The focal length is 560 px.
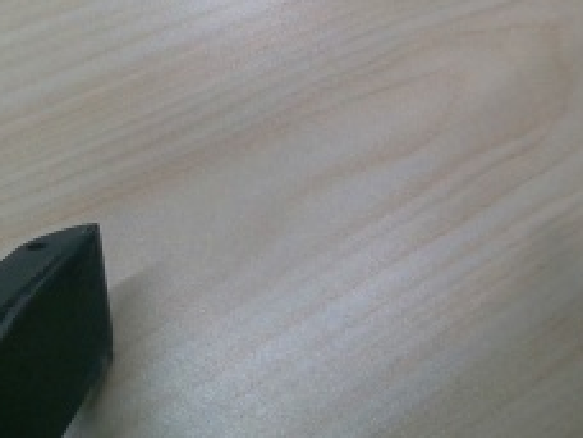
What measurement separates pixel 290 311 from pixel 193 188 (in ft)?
0.132

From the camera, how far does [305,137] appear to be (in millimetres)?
148

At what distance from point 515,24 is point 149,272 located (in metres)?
0.129

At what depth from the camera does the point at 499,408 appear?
11.8cm

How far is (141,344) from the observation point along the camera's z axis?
12.4 centimetres

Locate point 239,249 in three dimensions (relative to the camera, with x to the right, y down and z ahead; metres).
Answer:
(-0.013, 0.007, 0.134)

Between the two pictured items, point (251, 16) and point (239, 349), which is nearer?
point (239, 349)

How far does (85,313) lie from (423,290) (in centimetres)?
7.6

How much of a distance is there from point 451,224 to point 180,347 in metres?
0.071

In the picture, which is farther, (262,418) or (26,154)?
(26,154)

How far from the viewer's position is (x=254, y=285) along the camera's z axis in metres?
0.130

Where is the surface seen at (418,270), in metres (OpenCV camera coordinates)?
(0.030, 0.012, 0.132)

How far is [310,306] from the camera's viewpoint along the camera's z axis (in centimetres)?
12.8

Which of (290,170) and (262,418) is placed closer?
(262,418)

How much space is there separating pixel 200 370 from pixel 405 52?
0.344 ft

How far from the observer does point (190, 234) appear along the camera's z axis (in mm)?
135

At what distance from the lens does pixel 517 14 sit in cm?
16.9

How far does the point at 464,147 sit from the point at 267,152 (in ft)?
0.171

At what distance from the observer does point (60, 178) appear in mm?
142

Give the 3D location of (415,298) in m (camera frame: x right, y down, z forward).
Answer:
(0.029, 0.018, 0.128)

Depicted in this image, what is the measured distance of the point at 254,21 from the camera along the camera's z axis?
166mm
